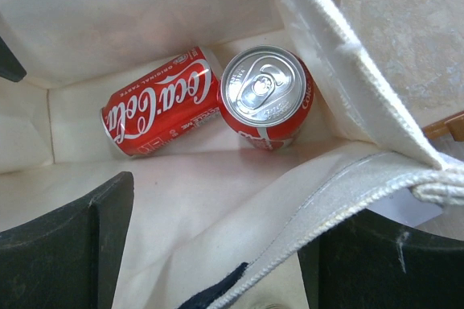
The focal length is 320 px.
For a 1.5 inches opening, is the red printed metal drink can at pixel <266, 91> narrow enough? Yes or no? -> no
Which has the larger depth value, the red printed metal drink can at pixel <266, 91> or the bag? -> The bag is the farther one.
